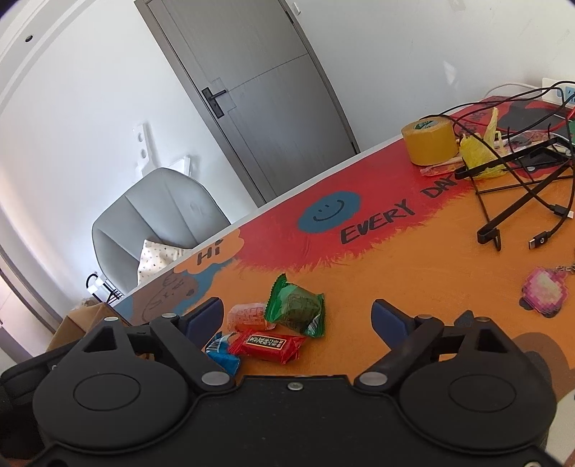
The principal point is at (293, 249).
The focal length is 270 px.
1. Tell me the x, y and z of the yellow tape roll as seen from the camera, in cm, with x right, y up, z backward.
(17.9, 13.1, -30.9)
